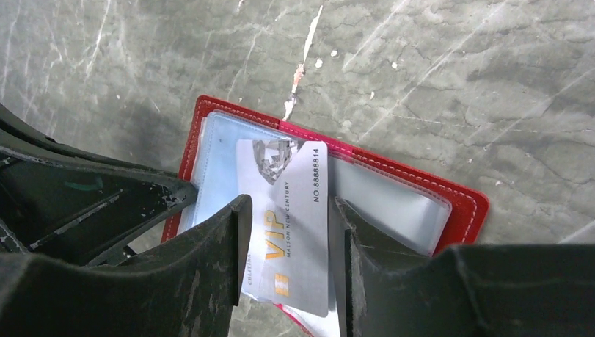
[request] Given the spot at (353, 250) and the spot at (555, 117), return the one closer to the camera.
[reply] the spot at (353, 250)
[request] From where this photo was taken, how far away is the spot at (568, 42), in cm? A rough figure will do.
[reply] approx. 10 cm
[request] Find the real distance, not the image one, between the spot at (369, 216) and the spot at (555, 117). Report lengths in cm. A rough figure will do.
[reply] approx. 8 cm
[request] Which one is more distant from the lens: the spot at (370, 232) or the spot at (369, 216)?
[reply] the spot at (369, 216)
